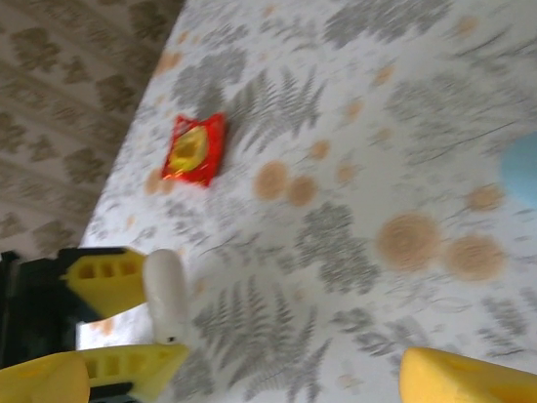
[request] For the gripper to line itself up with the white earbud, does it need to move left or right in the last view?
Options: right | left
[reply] left
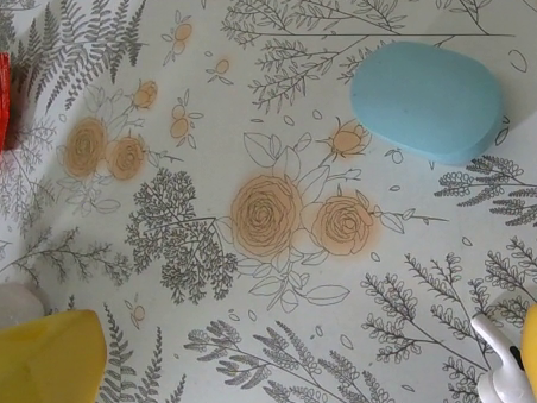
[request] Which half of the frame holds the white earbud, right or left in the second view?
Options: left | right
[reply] right
